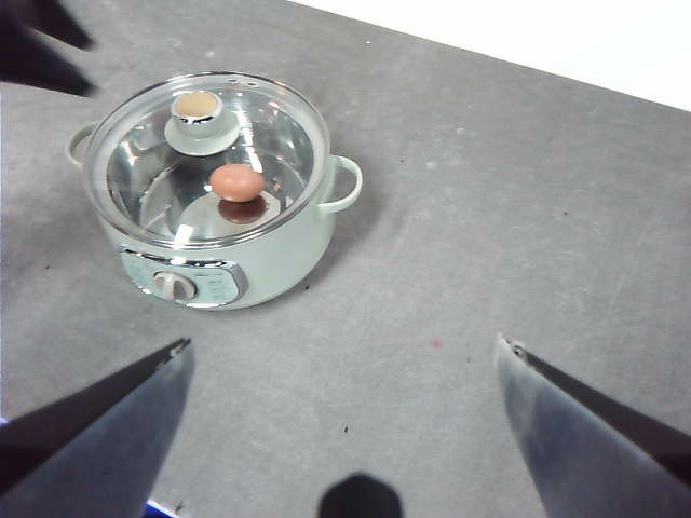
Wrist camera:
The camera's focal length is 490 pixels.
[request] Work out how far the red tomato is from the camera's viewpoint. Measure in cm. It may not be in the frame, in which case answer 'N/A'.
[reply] N/A
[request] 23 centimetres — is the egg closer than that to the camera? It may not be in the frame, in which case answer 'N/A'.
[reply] nope
